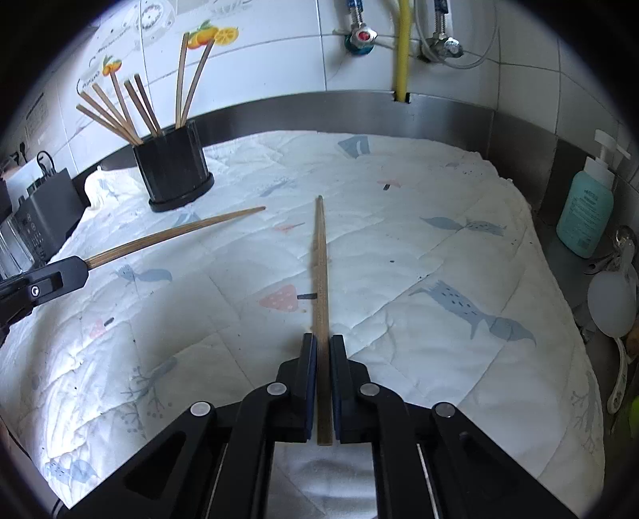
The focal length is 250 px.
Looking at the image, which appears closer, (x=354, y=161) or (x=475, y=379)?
(x=475, y=379)

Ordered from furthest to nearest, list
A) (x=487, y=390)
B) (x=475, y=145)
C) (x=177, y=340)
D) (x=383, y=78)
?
(x=475, y=145)
(x=383, y=78)
(x=177, y=340)
(x=487, y=390)

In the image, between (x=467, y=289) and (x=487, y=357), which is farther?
(x=467, y=289)

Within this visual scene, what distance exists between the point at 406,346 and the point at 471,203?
19.7 cm

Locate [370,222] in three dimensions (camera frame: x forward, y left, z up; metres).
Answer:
(0.217, -0.045, 0.049)

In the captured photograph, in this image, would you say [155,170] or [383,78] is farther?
[383,78]

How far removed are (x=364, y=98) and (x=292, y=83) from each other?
0.122 m

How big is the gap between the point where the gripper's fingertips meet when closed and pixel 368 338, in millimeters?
25

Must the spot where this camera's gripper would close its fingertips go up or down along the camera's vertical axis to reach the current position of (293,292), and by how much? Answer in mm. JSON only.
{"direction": "up", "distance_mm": 26}

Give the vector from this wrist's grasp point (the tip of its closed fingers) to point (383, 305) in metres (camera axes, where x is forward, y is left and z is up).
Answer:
(0.019, -0.037, 0.018)

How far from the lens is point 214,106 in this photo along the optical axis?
0.328 metres

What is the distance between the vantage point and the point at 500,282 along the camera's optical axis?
0.151 m

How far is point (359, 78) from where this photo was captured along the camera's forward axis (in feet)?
0.985

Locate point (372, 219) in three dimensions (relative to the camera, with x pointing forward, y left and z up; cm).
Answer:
(22.1, -4.8, 5.2)

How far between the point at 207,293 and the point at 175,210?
0.201m

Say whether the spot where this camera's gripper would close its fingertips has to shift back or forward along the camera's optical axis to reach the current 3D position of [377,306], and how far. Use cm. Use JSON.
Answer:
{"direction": "forward", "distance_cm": 1.8}

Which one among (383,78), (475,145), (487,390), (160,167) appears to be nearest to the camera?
(487,390)

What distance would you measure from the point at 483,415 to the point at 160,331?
0.685 feet

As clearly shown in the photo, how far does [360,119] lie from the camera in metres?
0.330

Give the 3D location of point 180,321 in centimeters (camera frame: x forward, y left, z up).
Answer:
(15.2, 10.0, -3.2)

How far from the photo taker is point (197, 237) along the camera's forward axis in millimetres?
230

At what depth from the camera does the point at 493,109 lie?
0.949 ft

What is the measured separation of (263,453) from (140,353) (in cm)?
14.0

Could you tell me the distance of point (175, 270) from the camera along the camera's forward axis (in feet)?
0.635

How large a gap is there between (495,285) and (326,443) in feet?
0.510

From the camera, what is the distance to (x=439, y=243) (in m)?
0.187

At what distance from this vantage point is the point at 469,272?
0.161m
